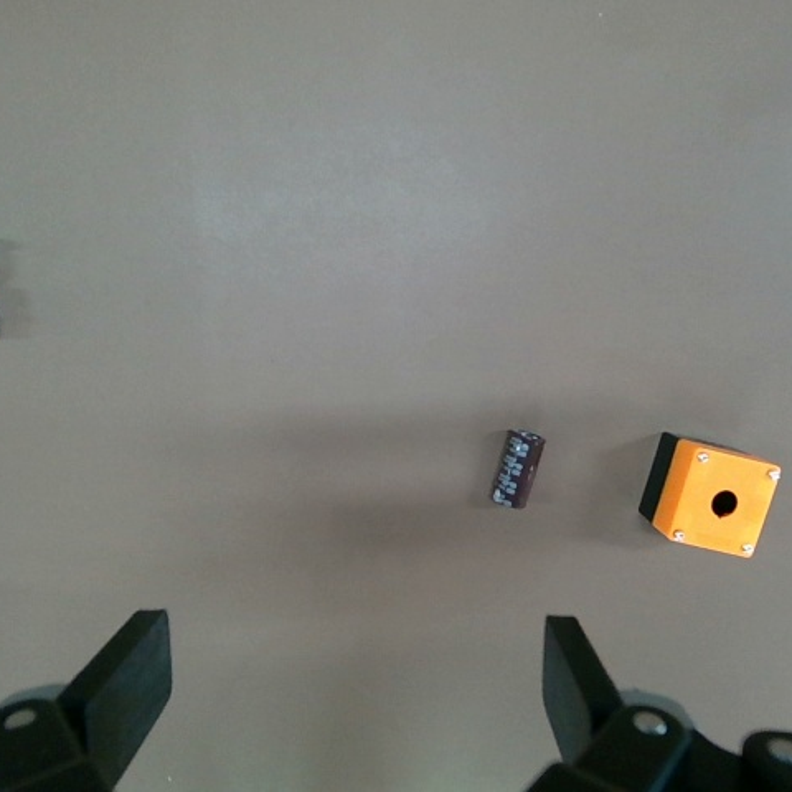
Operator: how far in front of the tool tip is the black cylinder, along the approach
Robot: 364 millimetres
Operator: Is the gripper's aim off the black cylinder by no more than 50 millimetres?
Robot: No
